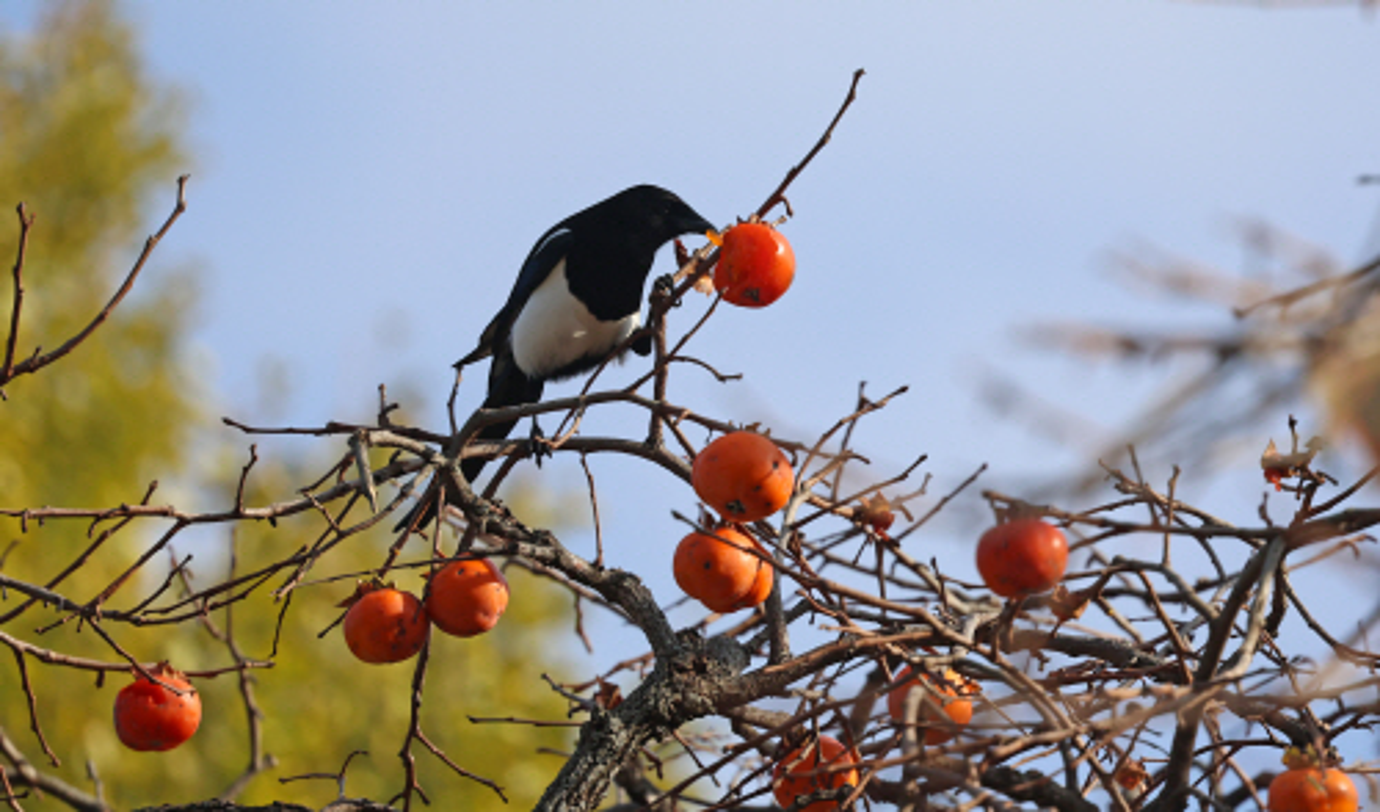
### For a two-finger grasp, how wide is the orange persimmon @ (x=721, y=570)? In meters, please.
0.07 metres.

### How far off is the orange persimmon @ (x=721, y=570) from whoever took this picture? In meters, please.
1.30 metres.

